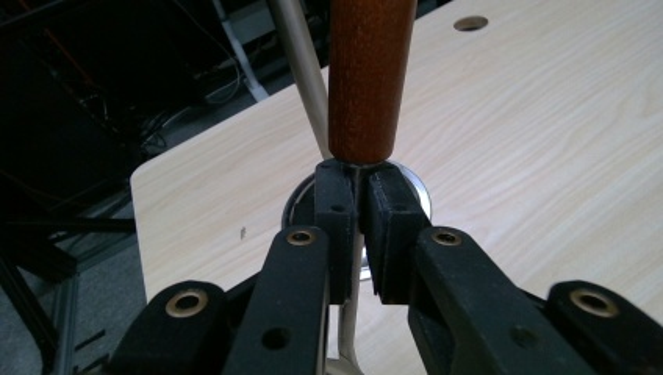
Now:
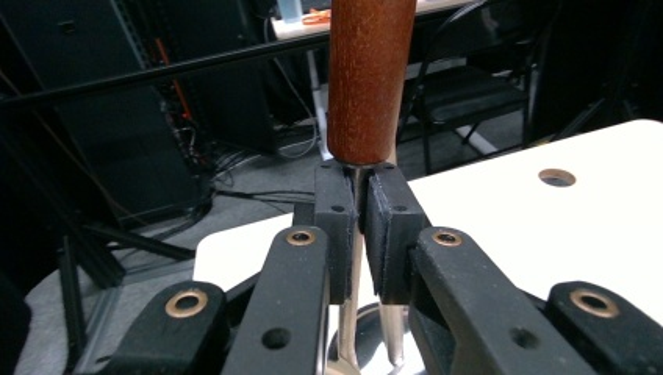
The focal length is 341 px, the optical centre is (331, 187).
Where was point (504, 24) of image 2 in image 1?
out of view
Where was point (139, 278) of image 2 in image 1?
[95, 261]
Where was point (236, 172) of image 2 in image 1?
[166, 132]
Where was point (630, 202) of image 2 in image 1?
[538, 27]
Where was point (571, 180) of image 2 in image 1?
[484, 23]
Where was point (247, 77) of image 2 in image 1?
[144, 22]
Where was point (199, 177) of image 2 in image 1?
[126, 145]
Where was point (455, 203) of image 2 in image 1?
hidden
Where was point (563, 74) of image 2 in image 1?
out of view
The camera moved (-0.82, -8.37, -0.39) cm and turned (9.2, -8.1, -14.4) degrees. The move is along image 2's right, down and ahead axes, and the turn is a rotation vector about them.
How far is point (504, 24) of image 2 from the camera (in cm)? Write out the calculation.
Match in image 1: out of view, so can't triangulate
Depth by eye ≈ 106.7 cm
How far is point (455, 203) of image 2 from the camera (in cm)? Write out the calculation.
Match in image 1: hidden, so can't triangulate
Depth by eye ≈ 49.7 cm
